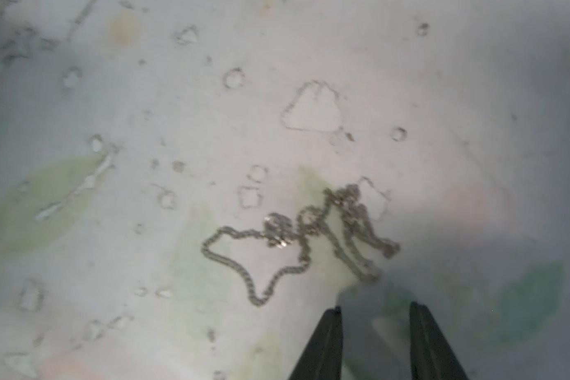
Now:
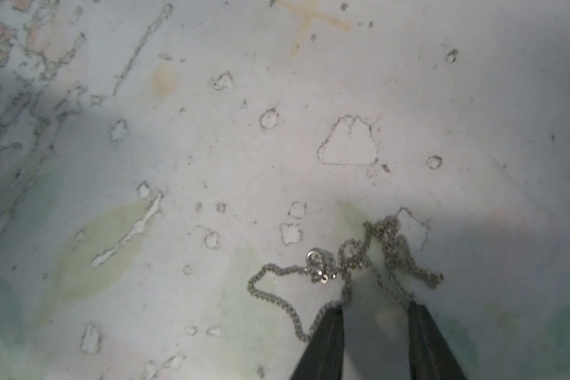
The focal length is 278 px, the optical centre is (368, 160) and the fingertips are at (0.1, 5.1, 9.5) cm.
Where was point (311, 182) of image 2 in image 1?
[273, 146]
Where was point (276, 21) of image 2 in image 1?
out of view
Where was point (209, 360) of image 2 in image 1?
[158, 322]
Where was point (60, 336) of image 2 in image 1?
out of view
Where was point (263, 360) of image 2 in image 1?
[214, 323]
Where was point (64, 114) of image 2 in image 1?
[11, 57]
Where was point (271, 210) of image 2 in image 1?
[230, 172]
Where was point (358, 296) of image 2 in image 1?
[314, 262]
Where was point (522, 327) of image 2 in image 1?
[472, 300]
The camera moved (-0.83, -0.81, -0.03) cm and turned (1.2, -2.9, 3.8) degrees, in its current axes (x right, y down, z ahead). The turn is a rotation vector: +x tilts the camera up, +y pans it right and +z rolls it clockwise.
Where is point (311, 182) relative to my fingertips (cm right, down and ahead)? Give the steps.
Same point in image 1: (273, 146)
Lens distortion: small, but non-square pixels can throw off triangulation
Depth by eye ~ 10.3 cm
Right of the camera = (x - centre x) * depth / focal length = (311 - 368) * 10.3 / 278 = -2.1 cm
Down from the camera = (y - centre y) * depth / focal length = (182 - 160) * 10.3 / 278 = 0.8 cm
Offset = (right, down, depth) - fingertips = (-2.1, 0.8, 10.3) - (0.1, 5.1, 9.5) = (-2.2, -4.3, 0.8) cm
Between the fingers? no
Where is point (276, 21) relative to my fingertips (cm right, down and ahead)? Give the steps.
Same point in image 1: out of view, so can't triangulate
Depth by eye ~ 10.8 cm
Right of the camera ~ -3.6 cm
Down from the camera ~ -5.0 cm
Offset = (right, down, depth) - fingertips = (-3.6, -5.0, 10.8) - (0.1, 5.1, 9.5) = (-3.7, -10.1, 1.3) cm
Between the fingers? no
